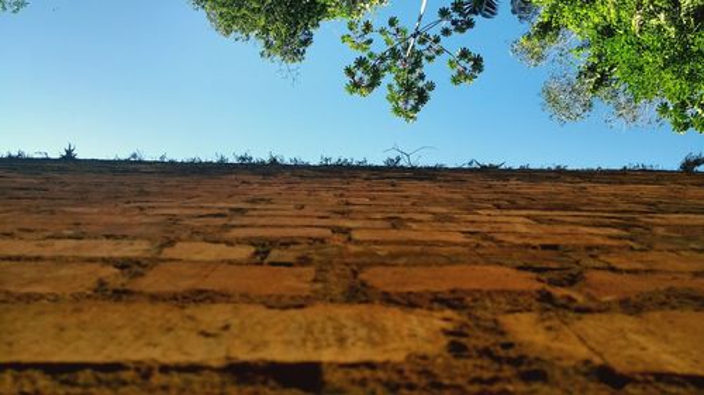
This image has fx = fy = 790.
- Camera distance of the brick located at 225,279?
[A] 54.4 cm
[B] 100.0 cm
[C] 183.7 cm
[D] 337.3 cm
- [B]
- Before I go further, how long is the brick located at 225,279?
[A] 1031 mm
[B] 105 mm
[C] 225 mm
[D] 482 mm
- [C]
